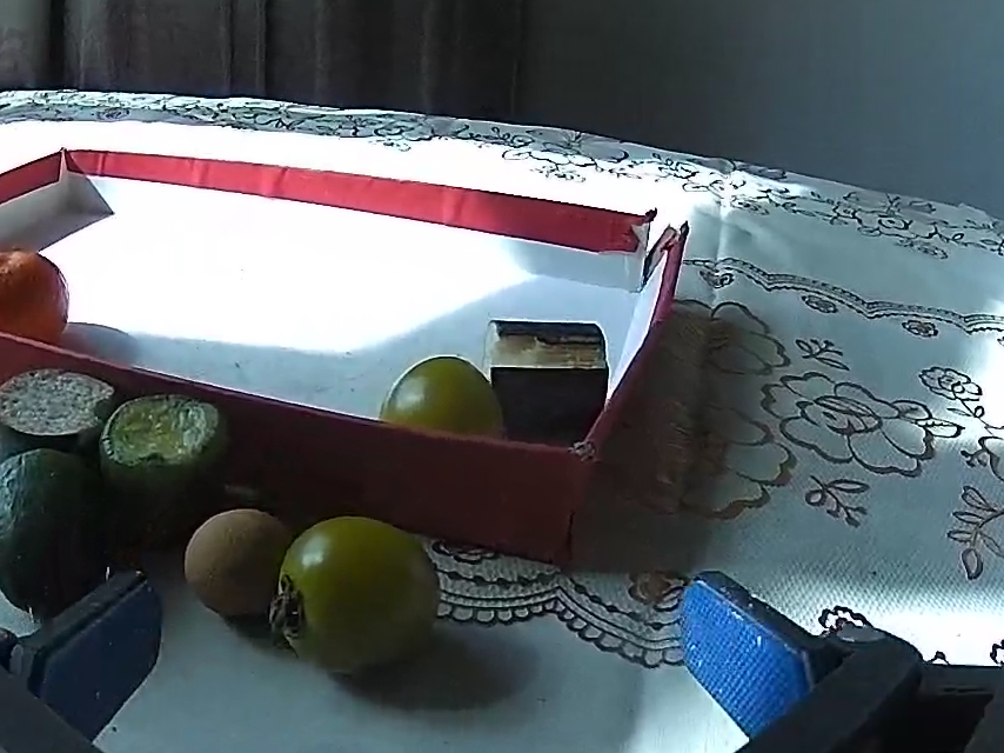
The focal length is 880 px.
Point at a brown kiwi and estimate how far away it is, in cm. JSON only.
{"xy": [239, 560], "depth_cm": 19.1}
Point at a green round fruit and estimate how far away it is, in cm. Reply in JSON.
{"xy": [360, 590], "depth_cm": 17.5}
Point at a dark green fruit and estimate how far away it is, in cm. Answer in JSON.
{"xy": [42, 531], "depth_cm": 19.2}
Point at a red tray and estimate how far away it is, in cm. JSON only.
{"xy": [407, 460], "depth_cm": 21.9}
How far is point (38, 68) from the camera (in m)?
0.826
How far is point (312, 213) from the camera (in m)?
0.407
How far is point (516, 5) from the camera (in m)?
1.305
